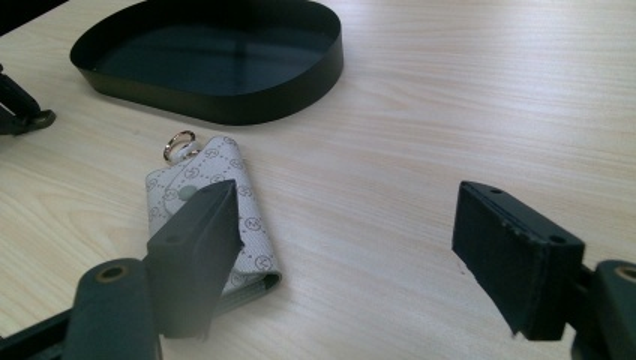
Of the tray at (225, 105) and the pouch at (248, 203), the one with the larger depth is the tray.
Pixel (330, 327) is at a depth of 15.4 centimetres.
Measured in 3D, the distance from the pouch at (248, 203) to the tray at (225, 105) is 9.7 centimetres.
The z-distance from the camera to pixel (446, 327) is 14.7 centimetres.
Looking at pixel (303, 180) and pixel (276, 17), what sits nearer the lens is pixel (303, 180).
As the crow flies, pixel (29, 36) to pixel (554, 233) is 63.4 centimetres.
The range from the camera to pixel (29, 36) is 45.6 centimetres.
